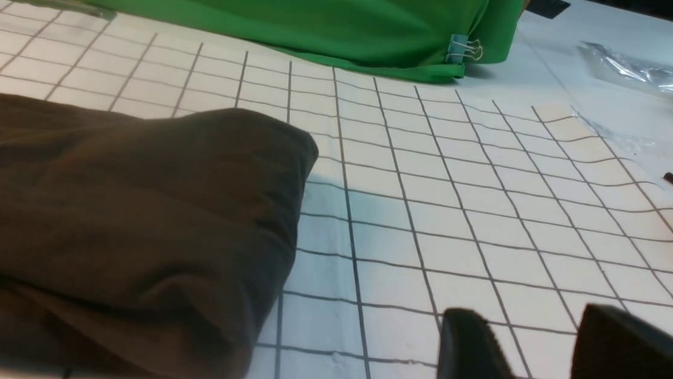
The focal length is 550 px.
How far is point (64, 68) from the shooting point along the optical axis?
493 mm

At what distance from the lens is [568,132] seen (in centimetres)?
60.4

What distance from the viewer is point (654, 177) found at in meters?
0.556

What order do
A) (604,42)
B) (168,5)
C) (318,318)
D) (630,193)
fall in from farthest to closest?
(604,42) > (168,5) > (630,193) > (318,318)

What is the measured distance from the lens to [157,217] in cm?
27.4

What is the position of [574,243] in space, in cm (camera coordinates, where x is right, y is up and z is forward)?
(18.4, -4.2, 43.0)

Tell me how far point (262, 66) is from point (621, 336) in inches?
21.06

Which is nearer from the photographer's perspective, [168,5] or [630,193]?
[630,193]

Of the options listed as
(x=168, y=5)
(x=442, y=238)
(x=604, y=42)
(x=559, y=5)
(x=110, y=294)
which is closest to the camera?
(x=110, y=294)

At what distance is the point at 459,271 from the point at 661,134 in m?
0.438

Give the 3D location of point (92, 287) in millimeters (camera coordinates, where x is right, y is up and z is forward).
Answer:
(-107, -43, 240)

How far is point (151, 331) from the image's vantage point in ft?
0.800

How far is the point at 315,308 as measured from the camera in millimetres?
319

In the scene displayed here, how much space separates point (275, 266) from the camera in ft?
0.937

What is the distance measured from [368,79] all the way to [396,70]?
0.148 feet

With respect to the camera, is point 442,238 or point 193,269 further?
point 442,238

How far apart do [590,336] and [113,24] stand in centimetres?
60.0

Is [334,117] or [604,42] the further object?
[604,42]

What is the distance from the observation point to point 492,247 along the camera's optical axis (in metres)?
0.404

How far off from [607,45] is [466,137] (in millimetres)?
577

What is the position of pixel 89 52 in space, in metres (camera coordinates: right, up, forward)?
(-0.236, 0.131, 0.531)

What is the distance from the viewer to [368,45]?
0.644m

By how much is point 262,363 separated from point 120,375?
0.068 metres
